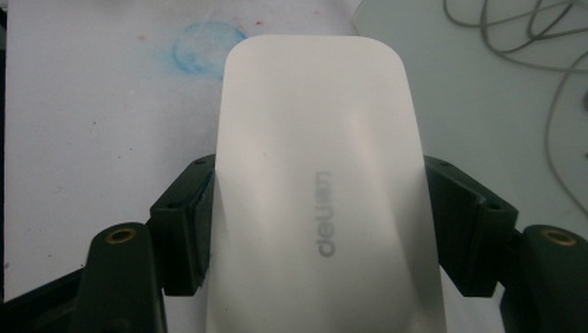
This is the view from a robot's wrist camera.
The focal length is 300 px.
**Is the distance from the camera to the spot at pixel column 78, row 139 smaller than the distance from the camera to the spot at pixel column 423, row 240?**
No.

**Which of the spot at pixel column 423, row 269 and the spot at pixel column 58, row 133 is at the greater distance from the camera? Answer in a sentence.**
The spot at pixel column 58, row 133 is further away.

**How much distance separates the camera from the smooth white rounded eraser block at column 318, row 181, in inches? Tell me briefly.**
Depth: 3 in.

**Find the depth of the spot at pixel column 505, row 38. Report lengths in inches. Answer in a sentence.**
It's 5 in away.

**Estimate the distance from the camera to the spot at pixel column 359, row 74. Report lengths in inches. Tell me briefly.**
Maybe 4 in.

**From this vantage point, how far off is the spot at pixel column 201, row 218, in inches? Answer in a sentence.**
I'd say 3 in.

